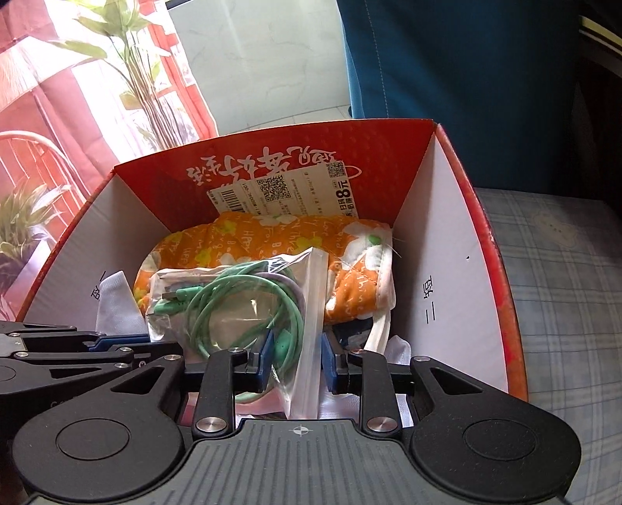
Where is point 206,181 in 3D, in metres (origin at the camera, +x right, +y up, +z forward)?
(-0.082, 0.082, 0.247)

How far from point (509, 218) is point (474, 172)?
0.075 m

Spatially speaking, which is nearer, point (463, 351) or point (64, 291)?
point (463, 351)

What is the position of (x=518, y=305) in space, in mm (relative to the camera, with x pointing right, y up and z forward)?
(199, -30, 204)

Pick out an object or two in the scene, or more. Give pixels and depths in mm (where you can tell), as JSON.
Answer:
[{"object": "box", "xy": [486, 249], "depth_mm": 107}, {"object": "orange cloth", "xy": [272, 241], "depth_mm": 215}, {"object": "plaid cover", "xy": [564, 272]}]

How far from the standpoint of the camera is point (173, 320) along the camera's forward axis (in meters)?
0.164

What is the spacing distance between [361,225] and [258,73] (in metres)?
1.791

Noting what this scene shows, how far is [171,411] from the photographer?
6.7 cm

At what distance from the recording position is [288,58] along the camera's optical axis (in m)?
1.435

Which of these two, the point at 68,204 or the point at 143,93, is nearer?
the point at 68,204

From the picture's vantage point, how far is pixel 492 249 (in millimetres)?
103

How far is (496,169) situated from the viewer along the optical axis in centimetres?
28.2

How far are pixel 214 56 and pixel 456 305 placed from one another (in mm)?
1931

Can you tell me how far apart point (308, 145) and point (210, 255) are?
0.370 feet

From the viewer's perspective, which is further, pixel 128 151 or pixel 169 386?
pixel 128 151

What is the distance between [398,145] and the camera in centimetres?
19.1

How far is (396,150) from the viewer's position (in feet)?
0.637

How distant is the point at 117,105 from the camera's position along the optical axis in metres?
0.502
